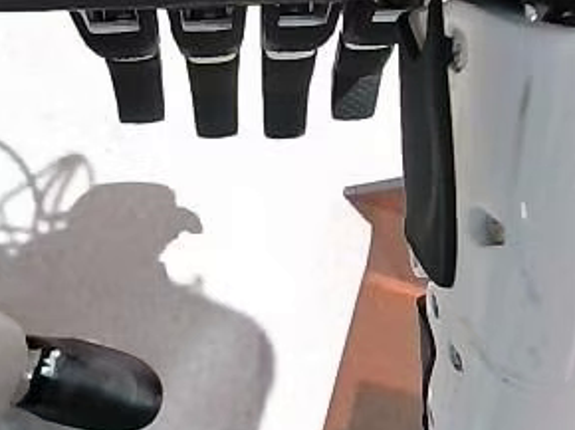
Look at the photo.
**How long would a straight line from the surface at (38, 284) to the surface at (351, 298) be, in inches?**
Approx. 10.4 inches.

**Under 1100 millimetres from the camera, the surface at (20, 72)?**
Yes.

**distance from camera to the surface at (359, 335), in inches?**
Approx. 22.4 inches.

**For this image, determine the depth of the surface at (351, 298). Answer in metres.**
Approx. 0.574 metres.

